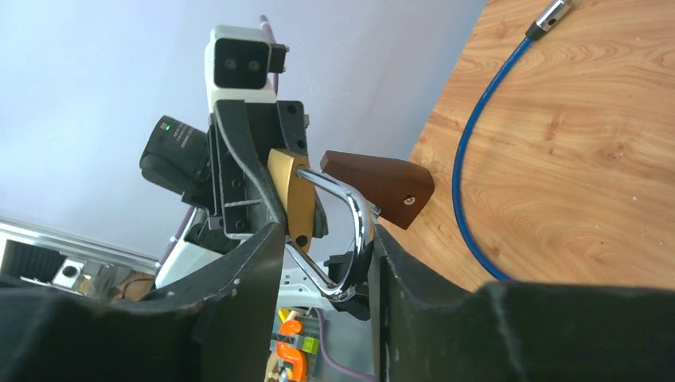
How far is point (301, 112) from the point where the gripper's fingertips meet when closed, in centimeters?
14.0

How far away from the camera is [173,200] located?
0.74 metres

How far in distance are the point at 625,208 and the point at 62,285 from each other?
0.94m

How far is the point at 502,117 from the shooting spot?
0.52 metres

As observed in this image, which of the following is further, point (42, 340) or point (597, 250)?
point (597, 250)

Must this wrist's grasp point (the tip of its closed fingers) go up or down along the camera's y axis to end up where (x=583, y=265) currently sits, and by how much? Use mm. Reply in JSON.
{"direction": "down", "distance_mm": 58}

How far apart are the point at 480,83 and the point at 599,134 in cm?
26.9

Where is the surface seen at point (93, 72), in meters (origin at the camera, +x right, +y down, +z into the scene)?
(-0.452, -0.219, 0.635)

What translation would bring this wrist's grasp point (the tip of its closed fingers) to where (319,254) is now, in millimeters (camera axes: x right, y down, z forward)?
(-31, 146, 714)

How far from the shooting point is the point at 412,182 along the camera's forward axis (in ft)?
2.01

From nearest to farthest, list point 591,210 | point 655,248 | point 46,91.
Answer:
1. point 655,248
2. point 591,210
3. point 46,91

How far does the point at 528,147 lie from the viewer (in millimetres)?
450

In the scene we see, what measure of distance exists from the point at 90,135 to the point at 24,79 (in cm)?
13.6

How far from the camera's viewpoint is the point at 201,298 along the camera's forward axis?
6.8cm

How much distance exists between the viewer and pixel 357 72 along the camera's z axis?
722 mm

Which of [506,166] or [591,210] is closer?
[591,210]

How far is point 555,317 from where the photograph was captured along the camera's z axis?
1.27 inches

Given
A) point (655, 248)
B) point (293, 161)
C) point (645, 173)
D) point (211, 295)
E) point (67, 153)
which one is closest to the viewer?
point (211, 295)

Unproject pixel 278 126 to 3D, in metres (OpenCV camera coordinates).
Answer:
(-0.042, -0.047, 0.260)

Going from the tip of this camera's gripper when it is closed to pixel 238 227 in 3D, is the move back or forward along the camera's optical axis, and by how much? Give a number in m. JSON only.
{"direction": "forward", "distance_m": 0.094}

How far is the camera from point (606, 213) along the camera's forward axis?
331 millimetres

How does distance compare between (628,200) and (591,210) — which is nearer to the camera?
(628,200)

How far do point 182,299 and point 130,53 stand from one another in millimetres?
724

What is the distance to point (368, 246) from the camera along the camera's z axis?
12.4 cm

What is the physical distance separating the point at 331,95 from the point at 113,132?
447 mm

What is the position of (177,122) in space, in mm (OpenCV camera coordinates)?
(-146, -62, 319)

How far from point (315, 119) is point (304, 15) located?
0.20 m
